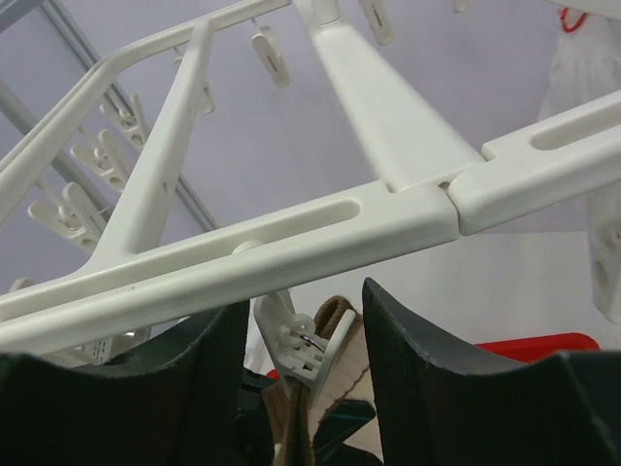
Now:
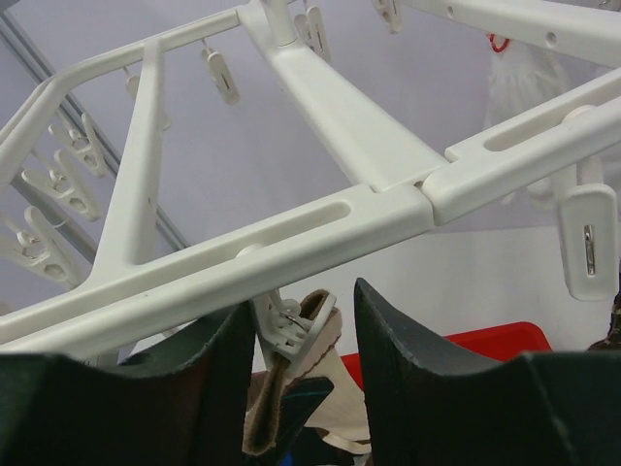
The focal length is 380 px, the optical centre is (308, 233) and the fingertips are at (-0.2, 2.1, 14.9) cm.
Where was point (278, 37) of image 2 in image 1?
[321, 14]
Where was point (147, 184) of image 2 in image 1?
[164, 168]
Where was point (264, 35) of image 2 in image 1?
[308, 12]
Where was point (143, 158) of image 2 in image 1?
[165, 142]
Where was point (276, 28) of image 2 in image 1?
[318, 4]
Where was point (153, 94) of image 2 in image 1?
[191, 77]
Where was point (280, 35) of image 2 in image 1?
[323, 12]
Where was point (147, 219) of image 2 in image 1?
[158, 205]
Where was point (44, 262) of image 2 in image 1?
[81, 236]
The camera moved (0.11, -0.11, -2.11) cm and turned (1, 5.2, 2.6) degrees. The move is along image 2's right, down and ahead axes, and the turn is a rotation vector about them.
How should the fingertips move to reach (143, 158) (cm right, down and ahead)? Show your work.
Same point in image 1: (165, 142)
Lens distortion: small
Without the rotation = (165, 142) rotated by (-1, -5.2, -2.6) degrees = (121, 153)
Shift in x = 121 − 143 = -22 px
Pixels from centre = 121 − 308 = -187 px
Depth = (focal length × move right − pixels from centre × move ahead) ÷ shift = (380 × 0.11 − (-187) × (-2.11)) ÷ (-22) = (41.8 − 394.57) ÷ (-22) = -352.77 ÷ (-22) = 16.0 cm
Right of the camera = (x − centre x) × depth ÷ focal length = (143 − 308) × 16.0 ÷ 380 = -6.9 cm
Down from the camera = (y − centre y) × depth ÷ focal length = (158 − 233) × 16.0 ÷ 380 = -3.2 cm
Offset = (right, down, depth) − fingertips = (-6.9, -3.2, 16.0) − (-0.2, 2.1, 14.9) = (-6.7, -5.3, 1.1) cm
Between the fingers? no
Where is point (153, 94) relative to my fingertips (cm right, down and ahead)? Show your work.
Same point in image 1: (191, 77)
Lens distortion: small
Without the rotation = (191, 77) rotated by (-1, -5.2, -2.6) degrees = (146, 86)
Shift in y = 86 − 94 = -8 px, too small to triangulate
Depth by eye ≈ 22.6 cm
Right of the camera ≈ -9.3 cm
Down from the camera ≈ -8.4 cm
Offset = (right, down, depth) − fingertips = (-9.3, -8.4, 22.6) − (-0.2, 2.1, 14.9) = (-9.1, -10.5, 7.7) cm
Between the fingers? no
